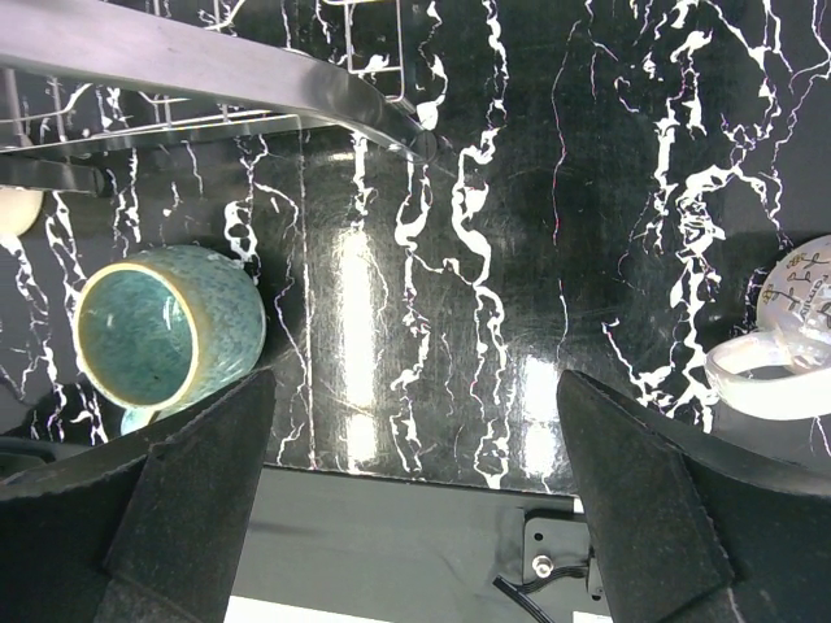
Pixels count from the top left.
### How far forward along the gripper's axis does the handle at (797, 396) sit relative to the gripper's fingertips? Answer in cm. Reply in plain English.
Along the gripper's pointing direction, the handle at (797, 396) lies ahead of the fingertips by 2.7 centimeters.

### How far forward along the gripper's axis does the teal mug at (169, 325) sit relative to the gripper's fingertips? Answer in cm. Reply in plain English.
Along the gripper's pointing direction, the teal mug at (169, 325) lies ahead of the fingertips by 16.0 centimeters.

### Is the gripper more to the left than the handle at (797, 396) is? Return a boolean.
True

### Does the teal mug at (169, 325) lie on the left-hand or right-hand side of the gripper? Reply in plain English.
With respect to the fingers, the teal mug at (169, 325) is located on the left.

